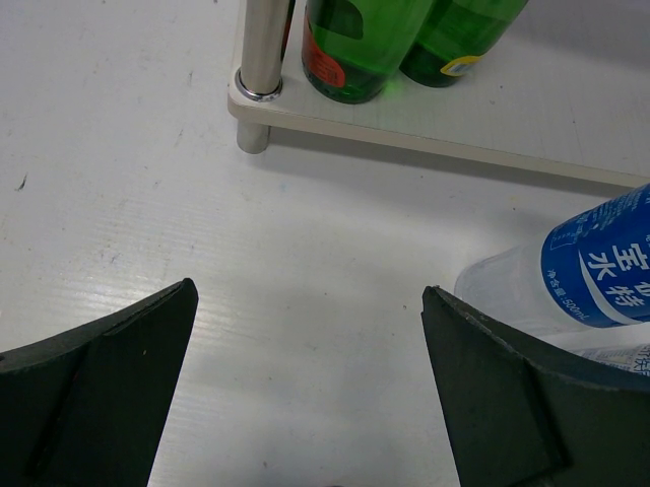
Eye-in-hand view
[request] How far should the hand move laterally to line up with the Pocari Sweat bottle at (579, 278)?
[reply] Right by 137 mm
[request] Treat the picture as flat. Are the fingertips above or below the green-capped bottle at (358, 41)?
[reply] Below
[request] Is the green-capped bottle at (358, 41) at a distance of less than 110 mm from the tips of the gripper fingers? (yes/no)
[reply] No
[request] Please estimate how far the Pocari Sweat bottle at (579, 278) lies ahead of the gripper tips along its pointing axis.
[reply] 37 mm
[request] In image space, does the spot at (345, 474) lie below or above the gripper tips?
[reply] Below
